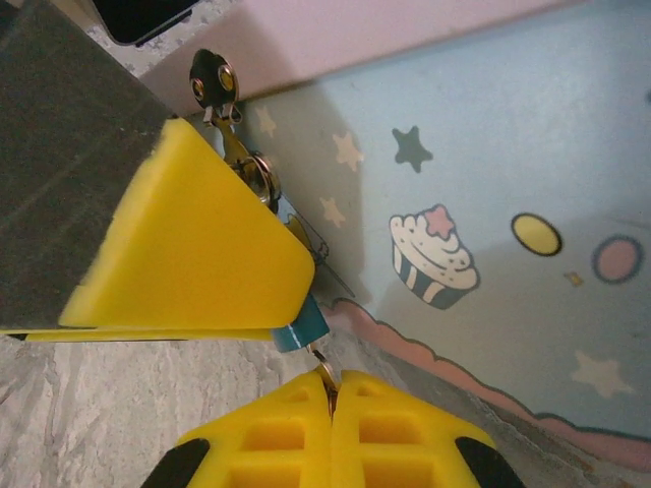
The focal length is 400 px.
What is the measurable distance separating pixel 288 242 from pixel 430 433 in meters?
0.042

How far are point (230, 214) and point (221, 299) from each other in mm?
14

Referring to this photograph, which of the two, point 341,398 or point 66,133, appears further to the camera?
point 341,398

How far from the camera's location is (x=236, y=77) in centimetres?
7.3

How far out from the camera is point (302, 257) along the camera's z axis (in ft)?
0.269

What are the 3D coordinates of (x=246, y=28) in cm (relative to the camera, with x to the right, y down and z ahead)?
(-1.3, -3.5, 6.4)

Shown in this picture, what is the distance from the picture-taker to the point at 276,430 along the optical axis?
0.073 metres

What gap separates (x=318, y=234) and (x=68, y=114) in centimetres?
4.9

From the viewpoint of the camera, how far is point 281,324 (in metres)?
0.081

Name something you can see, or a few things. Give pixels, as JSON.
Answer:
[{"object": "tin", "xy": [488, 154]}]

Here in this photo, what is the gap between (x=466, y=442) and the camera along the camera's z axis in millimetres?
62

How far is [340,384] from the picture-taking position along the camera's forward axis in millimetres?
84

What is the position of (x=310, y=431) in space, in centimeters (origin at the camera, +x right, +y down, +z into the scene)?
(-0.3, 3.2, 6.7)

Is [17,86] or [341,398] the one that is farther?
[341,398]

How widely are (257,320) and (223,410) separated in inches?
4.77

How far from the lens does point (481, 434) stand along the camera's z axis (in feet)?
0.211

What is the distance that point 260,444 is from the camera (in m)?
0.072
